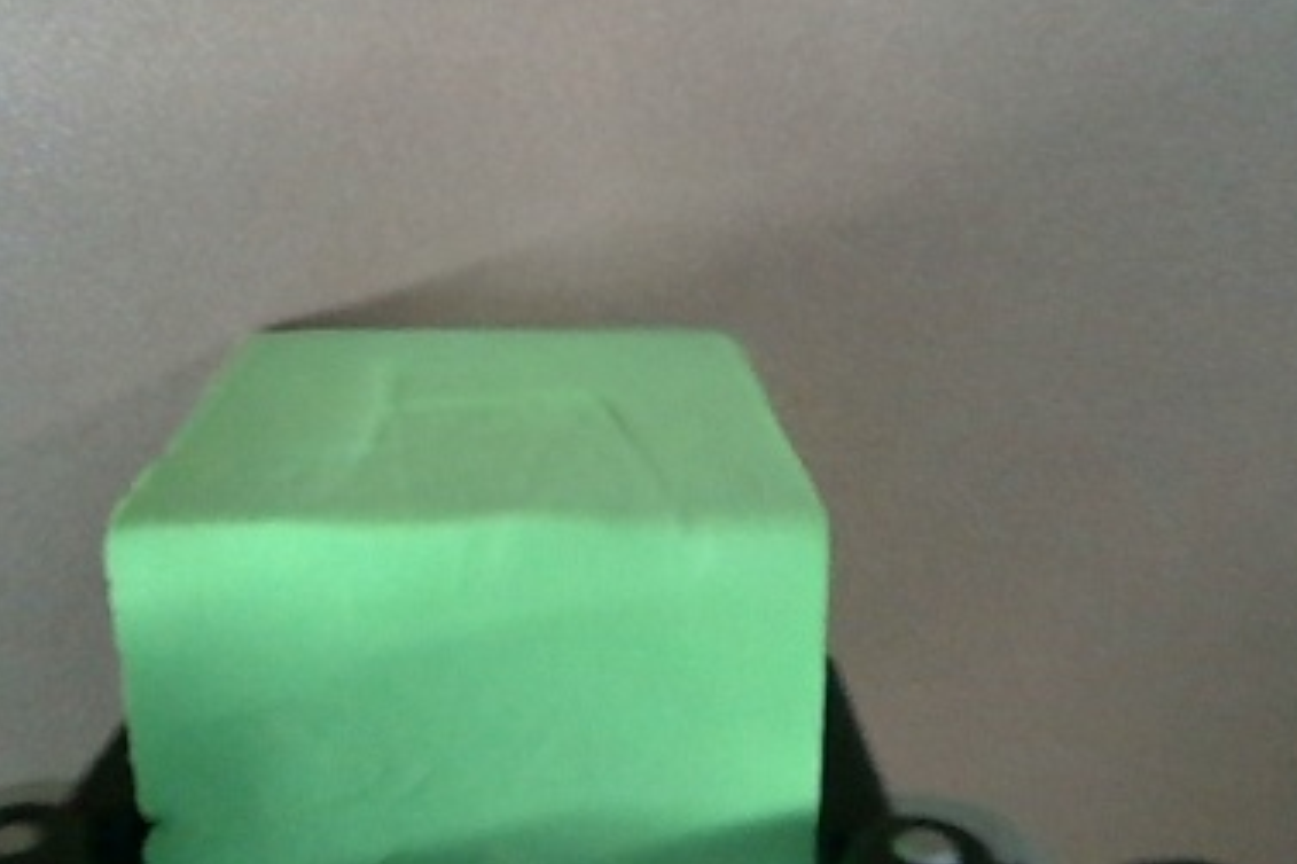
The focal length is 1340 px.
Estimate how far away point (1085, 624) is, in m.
0.183
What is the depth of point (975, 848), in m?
0.113
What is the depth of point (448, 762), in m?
0.114
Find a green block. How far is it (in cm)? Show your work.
Pixel: (466, 597)
Endpoints: (125, 695), (820, 695)
Size in pixels = 820 - 125 = 695 px
Physical size ≈ 5.9 cm
Distance from the camera = focal length × physical size / size in pixels = 1340 × 5.9 / 695 = 11.4 cm
